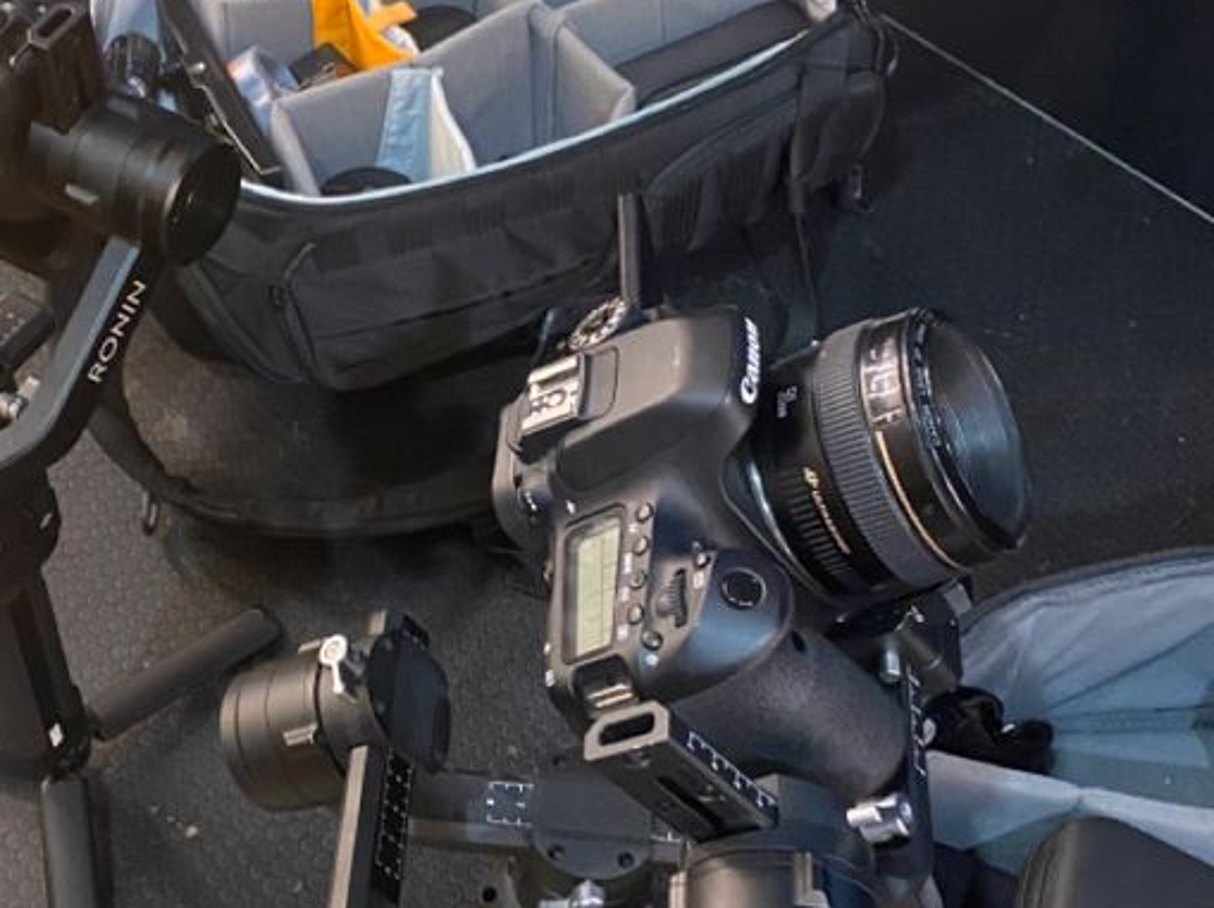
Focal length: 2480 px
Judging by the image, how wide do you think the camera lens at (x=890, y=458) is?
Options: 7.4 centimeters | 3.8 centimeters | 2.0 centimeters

7.4 centimeters

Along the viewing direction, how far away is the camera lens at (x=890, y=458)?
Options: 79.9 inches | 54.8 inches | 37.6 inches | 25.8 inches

25.8 inches

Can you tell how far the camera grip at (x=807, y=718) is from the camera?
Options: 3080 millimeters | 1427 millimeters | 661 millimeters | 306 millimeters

661 millimeters

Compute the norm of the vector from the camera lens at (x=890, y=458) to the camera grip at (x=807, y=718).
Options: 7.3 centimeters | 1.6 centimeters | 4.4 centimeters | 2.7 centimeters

7.3 centimeters

